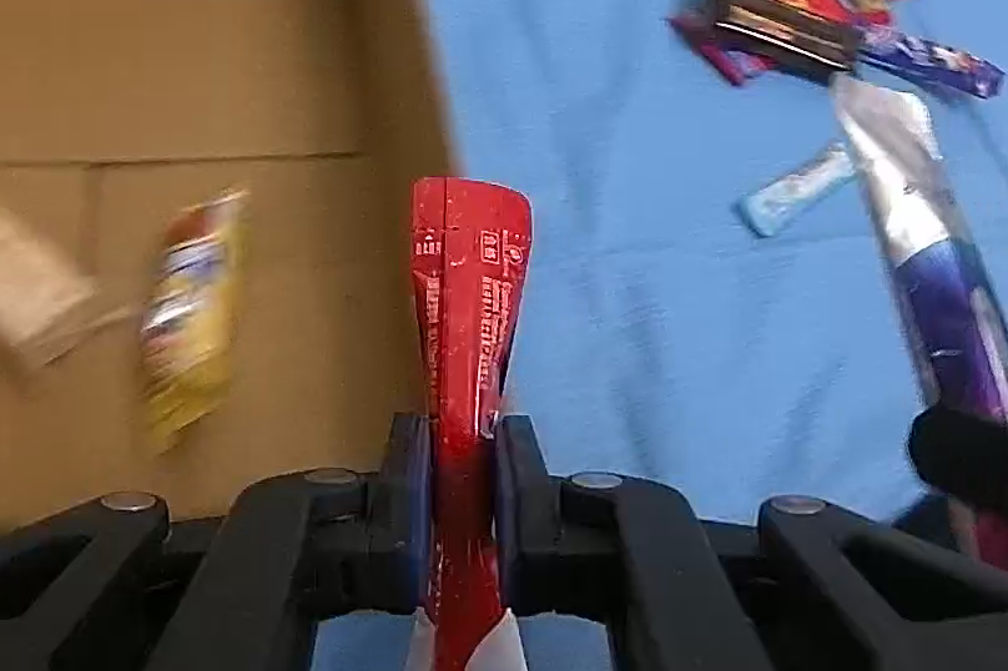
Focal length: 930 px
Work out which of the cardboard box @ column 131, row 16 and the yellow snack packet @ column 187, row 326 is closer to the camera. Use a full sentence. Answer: Depth-wise, of the cardboard box @ column 131, row 16 and the yellow snack packet @ column 187, row 326, the nearer is the yellow snack packet.
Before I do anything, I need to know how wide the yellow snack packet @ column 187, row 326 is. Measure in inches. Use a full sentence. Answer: The real width of the yellow snack packet @ column 187, row 326 is roughly 1.4 inches.
